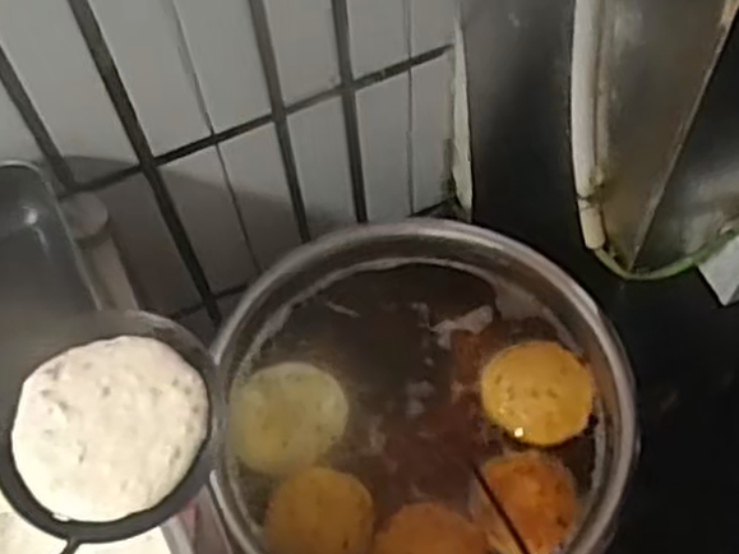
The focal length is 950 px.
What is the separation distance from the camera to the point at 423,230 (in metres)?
0.811

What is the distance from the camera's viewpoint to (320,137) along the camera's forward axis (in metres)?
0.838

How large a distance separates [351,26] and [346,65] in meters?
0.042

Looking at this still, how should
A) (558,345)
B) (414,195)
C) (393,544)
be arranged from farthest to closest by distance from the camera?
(414,195), (558,345), (393,544)

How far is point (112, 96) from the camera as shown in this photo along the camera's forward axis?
27.07 inches

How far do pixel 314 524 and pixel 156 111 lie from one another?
33.7 centimetres

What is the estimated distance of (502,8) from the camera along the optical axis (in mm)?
840

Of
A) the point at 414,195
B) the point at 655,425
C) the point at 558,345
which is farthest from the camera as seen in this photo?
the point at 655,425

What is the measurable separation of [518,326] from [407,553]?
0.212 m

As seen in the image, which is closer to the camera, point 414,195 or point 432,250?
point 432,250

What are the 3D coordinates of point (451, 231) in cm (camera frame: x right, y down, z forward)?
(7.0, -3.9, 81.0)

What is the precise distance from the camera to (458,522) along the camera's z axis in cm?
73.6

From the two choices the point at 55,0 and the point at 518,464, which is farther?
the point at 518,464

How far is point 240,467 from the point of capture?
2.521 ft

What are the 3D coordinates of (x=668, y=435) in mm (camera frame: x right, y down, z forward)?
(387, 206, 1232)

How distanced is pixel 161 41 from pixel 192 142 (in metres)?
0.108

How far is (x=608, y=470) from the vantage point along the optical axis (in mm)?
739

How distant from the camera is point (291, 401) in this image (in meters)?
0.792

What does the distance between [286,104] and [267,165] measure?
77mm

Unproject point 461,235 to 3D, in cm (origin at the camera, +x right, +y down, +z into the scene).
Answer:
(7.8, -3.5, 80.8)

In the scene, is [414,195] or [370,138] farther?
[414,195]

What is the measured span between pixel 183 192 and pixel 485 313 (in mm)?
282

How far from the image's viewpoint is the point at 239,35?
0.690 meters
